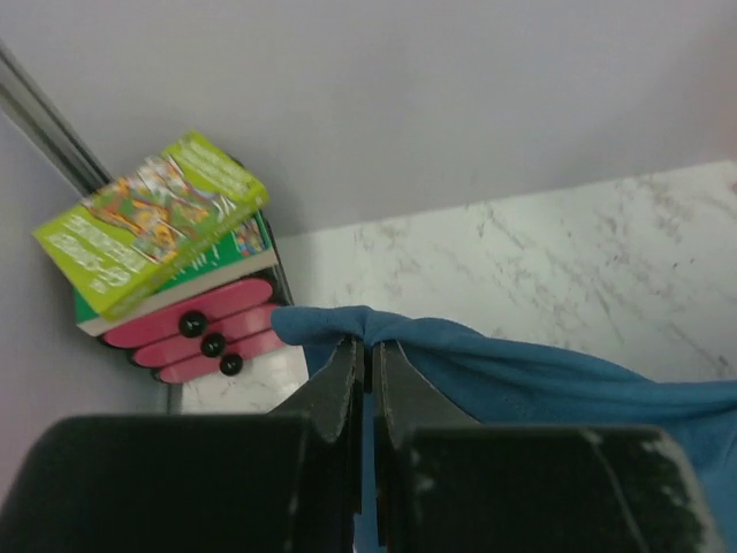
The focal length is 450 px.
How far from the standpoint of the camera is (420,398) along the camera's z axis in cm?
8.8

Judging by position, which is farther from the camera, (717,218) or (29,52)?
(717,218)

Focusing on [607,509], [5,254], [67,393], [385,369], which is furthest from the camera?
[67,393]

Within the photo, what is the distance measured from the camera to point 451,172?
660 mm

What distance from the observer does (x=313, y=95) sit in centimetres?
51.9

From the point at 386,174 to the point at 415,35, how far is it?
7.95 inches

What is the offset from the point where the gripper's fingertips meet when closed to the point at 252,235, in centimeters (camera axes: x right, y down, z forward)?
(-12.5, -6.3, 31.7)

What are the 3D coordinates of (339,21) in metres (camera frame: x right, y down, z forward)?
(-0.036, -0.259, 0.452)

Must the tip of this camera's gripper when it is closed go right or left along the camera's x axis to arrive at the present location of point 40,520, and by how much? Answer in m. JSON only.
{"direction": "left", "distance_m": 0.020}

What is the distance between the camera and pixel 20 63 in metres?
0.435

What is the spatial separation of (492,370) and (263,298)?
1.295 ft

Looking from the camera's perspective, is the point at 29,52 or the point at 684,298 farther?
the point at 684,298

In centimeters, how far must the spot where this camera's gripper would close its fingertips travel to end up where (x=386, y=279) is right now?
52.0

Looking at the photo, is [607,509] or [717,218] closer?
[607,509]

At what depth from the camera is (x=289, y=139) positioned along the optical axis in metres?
0.566

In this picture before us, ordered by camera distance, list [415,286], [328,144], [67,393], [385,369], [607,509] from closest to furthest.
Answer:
[607,509]
[385,369]
[67,393]
[328,144]
[415,286]

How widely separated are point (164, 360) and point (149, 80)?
313mm

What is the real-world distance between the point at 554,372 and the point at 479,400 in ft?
0.090

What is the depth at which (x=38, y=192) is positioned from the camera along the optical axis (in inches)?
18.29

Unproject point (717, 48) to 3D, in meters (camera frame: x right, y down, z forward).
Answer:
(0.423, -0.283, 0.552)

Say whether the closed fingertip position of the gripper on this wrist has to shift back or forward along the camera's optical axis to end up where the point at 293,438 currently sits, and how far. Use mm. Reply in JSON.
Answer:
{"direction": "back", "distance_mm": 115}

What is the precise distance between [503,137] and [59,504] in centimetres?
65.6

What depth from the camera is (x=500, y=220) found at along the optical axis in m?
0.708

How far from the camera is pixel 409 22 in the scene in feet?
1.525

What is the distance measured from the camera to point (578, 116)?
23.95 inches

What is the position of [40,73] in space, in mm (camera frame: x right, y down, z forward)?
(-334, -205, 446)

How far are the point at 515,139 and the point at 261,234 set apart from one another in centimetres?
38.0
